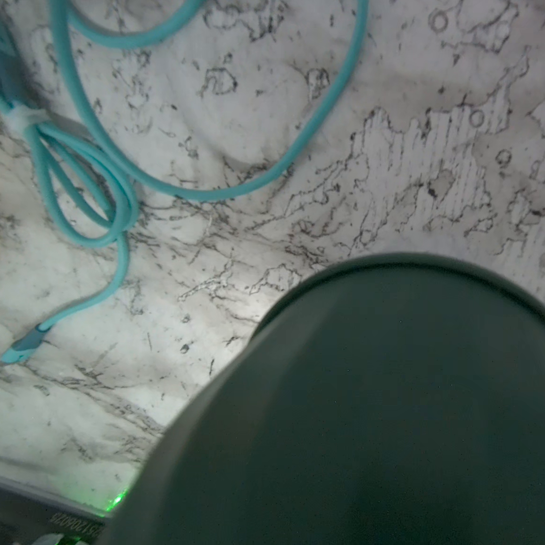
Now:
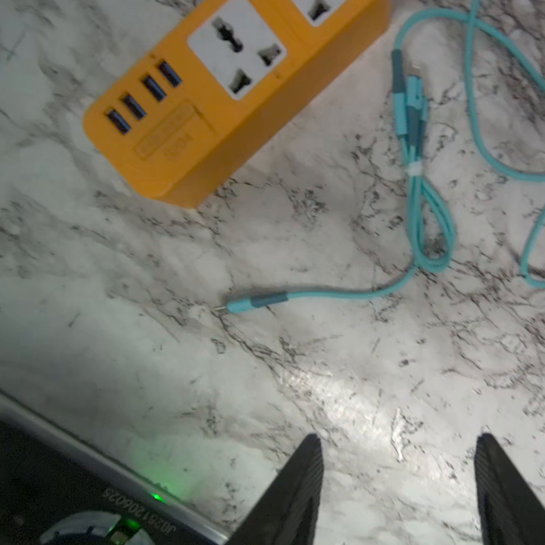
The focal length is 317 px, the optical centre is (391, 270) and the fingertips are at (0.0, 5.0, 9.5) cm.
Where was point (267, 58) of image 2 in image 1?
out of view
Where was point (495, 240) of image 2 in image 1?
[186, 153]
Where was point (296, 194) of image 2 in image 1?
out of view
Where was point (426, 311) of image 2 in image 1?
[171, 283]
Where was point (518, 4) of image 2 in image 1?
out of view
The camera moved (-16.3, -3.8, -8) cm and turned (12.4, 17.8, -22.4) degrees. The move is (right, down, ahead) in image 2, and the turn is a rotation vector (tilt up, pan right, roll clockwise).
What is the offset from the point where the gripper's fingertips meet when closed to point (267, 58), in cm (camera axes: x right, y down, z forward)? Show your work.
Same point in image 1: out of view, so can't triangulate
Depth by eye ~ 15.1 cm
Right of the camera ~ -6.0 cm
Down from the camera ~ -9.5 cm
From the fingertips = (right, down, depth) - fingertips = (-6.0, -9.5, 15.1) - (0.0, 5.0, 9.5) = (-6.0, -14.5, 5.6) cm
Would the fingertips close on that exact spot? no
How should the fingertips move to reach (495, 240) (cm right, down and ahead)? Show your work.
Same point in image 1: (186, 153)
Lens distortion: small
Corrected for the turn = (186, 153) rotated by (-12.4, -17.8, 22.4) degrees = (105, 105)
Shift in x = 105 - 495 = -390 px
Pixels from centre = 105 - 391 = -286 px
Depth = (focal length * move right - pixels from centre * move ahead) / shift = (317 * (-16.3) - (-286) * (-8)) / (-390) = (-5167.1 - 2288) / (-390) = -7455.1 / (-390) = 19.1 cm
Right of the camera = (x - centre x) * depth / focal length = (495 - 391) * 19.1 / 317 = 6.3 cm
Down from the camera = (y - centre y) * depth / focal length = (240 - 270) * 19.1 / 317 = -1.8 cm
From the fingertips = (right, down, depth) - fingertips = (6.3, -1.8, 19.1) - (0.0, 5.0, 9.5) = (6.3, -6.8, 9.6) cm
Would the fingertips close on that exact spot? no
